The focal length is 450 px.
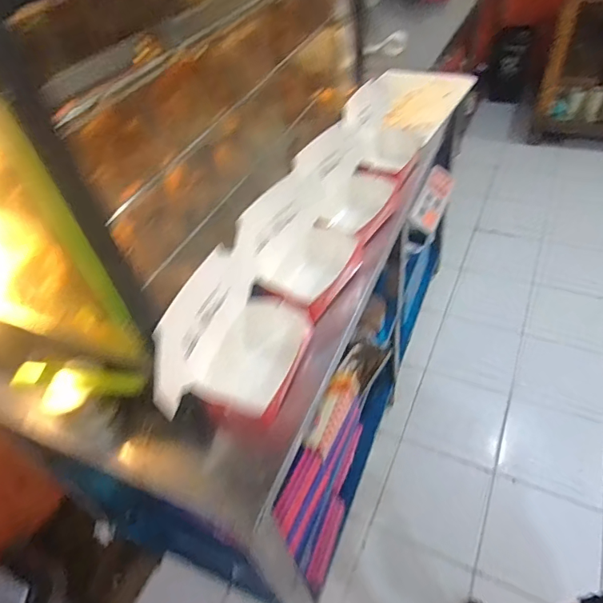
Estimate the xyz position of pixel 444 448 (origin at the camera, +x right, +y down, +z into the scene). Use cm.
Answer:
(49.1, 50.4, 155.1)

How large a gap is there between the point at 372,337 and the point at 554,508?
84.4 centimetres

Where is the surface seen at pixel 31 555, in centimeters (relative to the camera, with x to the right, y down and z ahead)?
(-73.7, 69.3, 123.3)

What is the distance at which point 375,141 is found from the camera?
1.111 meters

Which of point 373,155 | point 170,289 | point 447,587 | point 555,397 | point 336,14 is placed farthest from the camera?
point 555,397

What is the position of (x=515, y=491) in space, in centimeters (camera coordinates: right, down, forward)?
(69.3, 61.5, 146.1)

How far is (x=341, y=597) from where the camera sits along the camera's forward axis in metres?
1.251

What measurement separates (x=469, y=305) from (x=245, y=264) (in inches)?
57.84

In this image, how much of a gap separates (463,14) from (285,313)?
7.045 ft

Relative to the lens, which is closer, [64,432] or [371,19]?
[64,432]

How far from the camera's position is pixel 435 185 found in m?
1.615

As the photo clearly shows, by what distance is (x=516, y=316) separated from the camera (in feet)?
6.113

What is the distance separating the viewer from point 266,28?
2.666 ft

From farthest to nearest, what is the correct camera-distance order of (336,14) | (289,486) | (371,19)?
(371,19), (336,14), (289,486)

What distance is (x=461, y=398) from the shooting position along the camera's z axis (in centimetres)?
163.9

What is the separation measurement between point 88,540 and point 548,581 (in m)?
1.329

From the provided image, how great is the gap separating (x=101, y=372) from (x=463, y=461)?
127.5 centimetres

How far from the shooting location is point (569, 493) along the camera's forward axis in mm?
1440

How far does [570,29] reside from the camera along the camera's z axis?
2.189 m

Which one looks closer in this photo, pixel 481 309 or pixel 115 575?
pixel 115 575

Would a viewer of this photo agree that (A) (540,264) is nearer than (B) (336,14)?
No

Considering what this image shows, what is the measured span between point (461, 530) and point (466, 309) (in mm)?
910

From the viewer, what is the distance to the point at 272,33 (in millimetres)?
823
